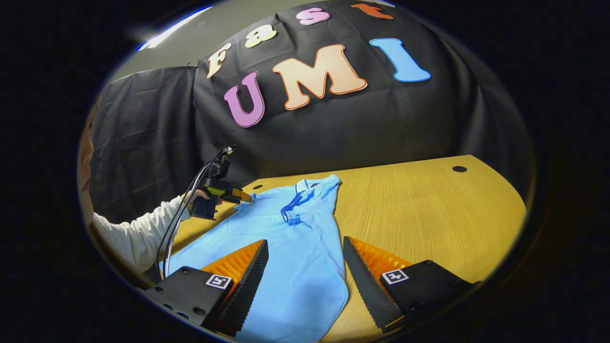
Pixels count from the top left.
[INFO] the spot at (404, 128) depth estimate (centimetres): 46
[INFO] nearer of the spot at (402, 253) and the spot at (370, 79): spot at (402, 253)
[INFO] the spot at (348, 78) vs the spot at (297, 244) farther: spot at (348, 78)
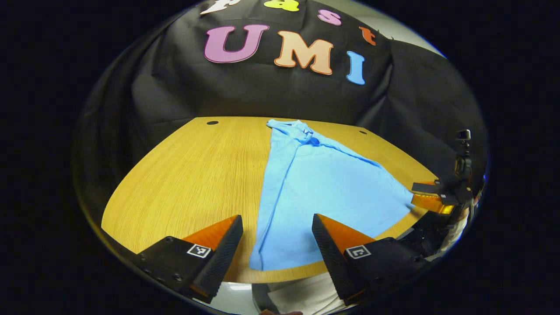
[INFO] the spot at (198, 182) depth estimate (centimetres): 23
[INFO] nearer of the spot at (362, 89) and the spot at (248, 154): spot at (248, 154)
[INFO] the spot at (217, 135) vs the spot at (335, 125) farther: spot at (335, 125)
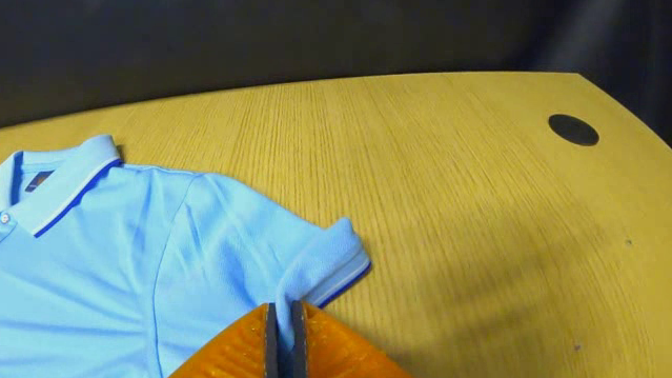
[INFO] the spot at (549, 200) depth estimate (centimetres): 22
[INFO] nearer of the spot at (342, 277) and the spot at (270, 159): spot at (342, 277)
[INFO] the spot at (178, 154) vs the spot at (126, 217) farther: spot at (178, 154)
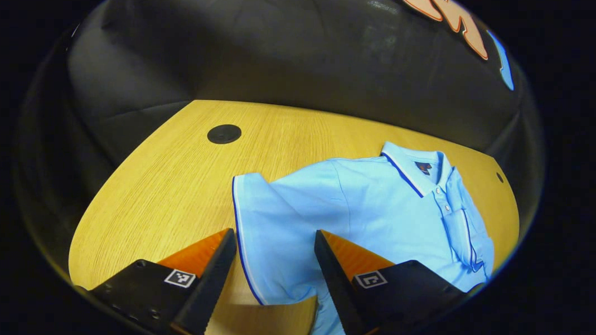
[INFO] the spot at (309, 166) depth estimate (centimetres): 20
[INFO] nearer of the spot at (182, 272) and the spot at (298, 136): spot at (182, 272)
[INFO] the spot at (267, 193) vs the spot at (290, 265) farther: spot at (267, 193)
